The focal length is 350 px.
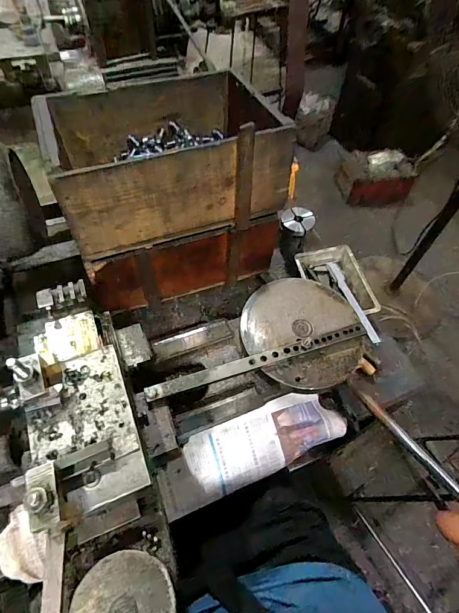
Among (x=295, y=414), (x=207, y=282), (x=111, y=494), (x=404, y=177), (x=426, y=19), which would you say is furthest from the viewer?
(x=404, y=177)

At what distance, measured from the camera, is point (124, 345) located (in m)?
0.521

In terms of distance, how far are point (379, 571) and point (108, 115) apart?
141.2 cm

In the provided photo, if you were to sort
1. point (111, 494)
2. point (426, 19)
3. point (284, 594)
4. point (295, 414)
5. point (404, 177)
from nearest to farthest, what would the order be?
point (111, 494), point (284, 594), point (295, 414), point (426, 19), point (404, 177)

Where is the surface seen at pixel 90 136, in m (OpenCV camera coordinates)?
(-0.247, -0.302, 0.630)

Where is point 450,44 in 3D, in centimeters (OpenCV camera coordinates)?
(101.8, -120.4, 163.3)

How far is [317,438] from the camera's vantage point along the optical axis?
58.4 cm

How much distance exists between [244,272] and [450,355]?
1.268m

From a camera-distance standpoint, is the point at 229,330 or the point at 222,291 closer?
the point at 229,330

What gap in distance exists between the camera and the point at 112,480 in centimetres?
37.4

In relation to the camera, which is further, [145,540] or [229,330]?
[229,330]

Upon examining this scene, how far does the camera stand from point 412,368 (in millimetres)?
1437

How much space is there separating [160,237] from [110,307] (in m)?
0.182

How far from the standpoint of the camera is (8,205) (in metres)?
0.541

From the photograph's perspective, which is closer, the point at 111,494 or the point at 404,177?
the point at 111,494

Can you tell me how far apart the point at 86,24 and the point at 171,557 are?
1.195 m

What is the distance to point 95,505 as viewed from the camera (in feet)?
1.191

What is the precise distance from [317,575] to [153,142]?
73.9cm

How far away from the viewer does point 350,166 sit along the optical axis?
1896mm

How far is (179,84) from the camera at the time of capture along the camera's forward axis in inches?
24.50

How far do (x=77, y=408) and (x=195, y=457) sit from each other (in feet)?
0.709

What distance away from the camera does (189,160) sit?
0.495 m

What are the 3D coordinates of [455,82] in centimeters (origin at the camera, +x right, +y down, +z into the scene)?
(109.0, -108.1, 171.5)
